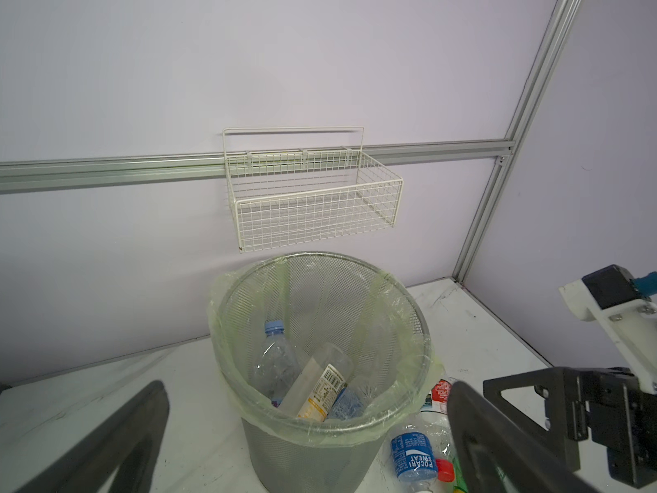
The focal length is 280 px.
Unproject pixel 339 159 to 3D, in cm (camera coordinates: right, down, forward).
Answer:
(2.0, -16.2, 54.8)

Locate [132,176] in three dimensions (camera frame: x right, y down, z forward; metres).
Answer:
(-0.312, -0.105, 0.419)

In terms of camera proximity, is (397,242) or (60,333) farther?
(397,242)

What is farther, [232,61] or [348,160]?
[348,160]

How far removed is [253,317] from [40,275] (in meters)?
0.39

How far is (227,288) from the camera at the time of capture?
1.199 feet

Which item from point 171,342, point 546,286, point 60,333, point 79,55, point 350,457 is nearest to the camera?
point 350,457

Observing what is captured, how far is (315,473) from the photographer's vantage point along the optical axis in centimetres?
33.7

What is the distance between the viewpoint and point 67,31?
0.32 meters

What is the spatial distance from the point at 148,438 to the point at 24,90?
49.4 centimetres

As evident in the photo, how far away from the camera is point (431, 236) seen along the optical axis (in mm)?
813

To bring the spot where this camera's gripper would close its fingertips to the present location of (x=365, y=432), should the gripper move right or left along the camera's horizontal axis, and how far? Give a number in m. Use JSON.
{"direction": "right", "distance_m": 0.038}

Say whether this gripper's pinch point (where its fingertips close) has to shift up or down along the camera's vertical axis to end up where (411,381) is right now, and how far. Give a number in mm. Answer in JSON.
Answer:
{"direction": "down", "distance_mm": 78}

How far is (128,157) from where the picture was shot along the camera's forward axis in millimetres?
415

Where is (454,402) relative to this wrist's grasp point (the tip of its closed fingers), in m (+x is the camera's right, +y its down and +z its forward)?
(0.049, 0.000, 0.002)

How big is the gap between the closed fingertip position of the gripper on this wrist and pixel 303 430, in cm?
17.7

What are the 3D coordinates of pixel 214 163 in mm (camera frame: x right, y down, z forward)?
(-194, -132, 458)

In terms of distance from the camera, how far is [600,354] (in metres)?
0.65

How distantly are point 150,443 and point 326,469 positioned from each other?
1.019 feet

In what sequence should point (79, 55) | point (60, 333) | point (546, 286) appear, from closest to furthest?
point (79, 55), point (60, 333), point (546, 286)

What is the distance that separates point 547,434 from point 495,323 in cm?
61.5

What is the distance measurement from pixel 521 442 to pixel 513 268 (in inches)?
33.60

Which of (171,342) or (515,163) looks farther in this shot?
(515,163)

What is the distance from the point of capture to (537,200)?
712 mm

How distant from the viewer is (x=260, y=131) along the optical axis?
18.68 inches

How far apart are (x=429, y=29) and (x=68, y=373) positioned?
36.90 inches

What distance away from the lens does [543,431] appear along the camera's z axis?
0.766 ft
